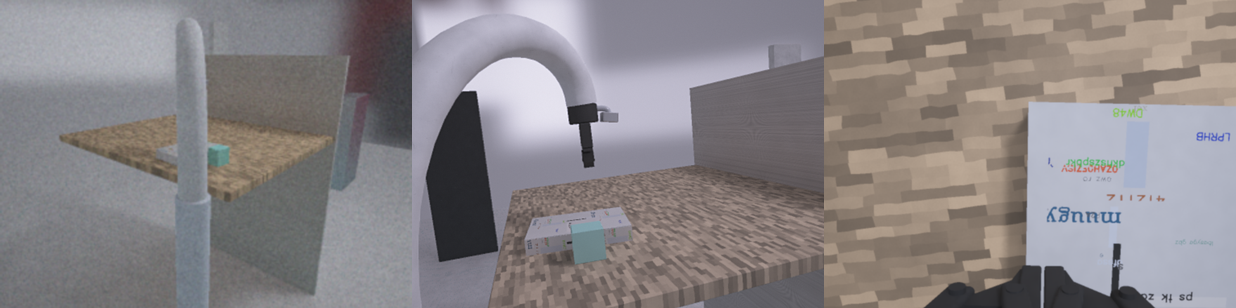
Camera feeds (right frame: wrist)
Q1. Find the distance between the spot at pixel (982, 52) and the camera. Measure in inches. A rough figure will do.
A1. 9in.

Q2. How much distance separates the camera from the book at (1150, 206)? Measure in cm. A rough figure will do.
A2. 21cm.

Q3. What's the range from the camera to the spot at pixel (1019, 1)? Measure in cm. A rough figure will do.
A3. 24cm.

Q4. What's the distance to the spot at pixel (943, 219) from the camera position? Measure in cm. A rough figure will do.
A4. 25cm.

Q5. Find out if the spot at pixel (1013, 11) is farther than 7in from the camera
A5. Yes.

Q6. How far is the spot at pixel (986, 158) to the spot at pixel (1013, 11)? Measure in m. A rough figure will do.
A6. 0.10m.

